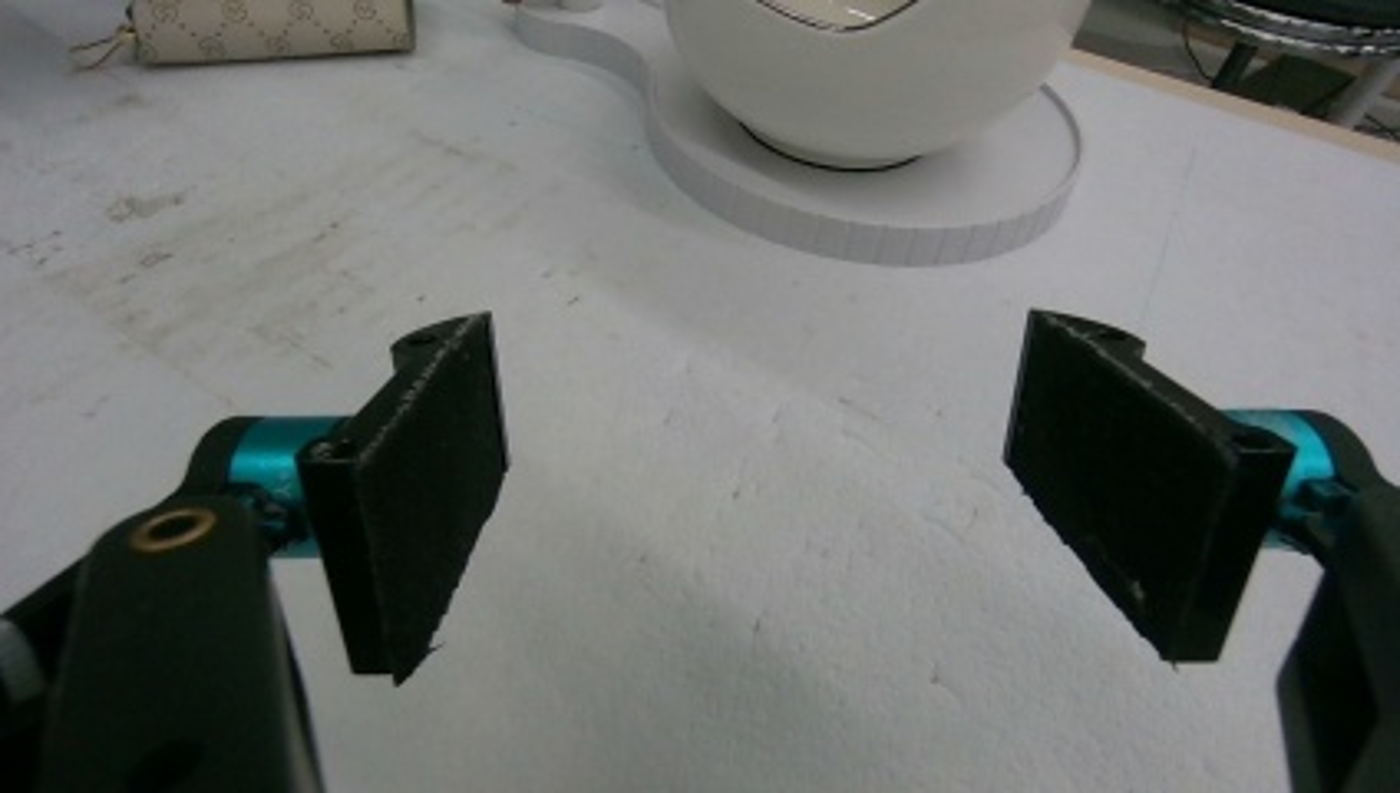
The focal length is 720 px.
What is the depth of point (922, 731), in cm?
13.8
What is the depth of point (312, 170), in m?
0.247
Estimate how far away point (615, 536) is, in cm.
16.1
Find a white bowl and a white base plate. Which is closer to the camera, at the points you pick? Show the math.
White bowl: at (863, 80), depth ≈ 19.8 cm
White base plate: at (949, 209), depth ≈ 23.4 cm
Compare the depths: 19.8 < 23.4
Closer: white bowl
